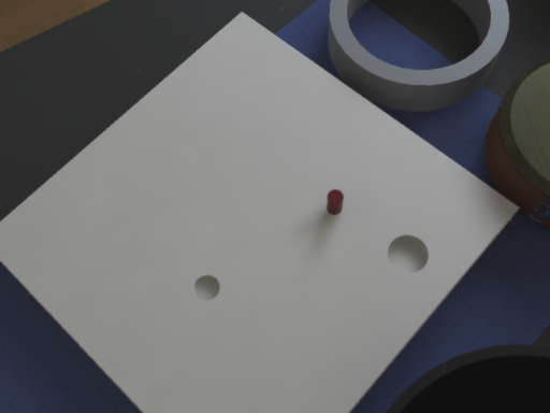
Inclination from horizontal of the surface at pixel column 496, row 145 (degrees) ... 89
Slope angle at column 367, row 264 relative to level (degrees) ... 0
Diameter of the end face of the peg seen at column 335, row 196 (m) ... 0.007
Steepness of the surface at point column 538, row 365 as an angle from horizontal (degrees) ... 80
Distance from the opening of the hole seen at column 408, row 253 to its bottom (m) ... 0.005
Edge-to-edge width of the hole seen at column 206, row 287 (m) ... 0.012
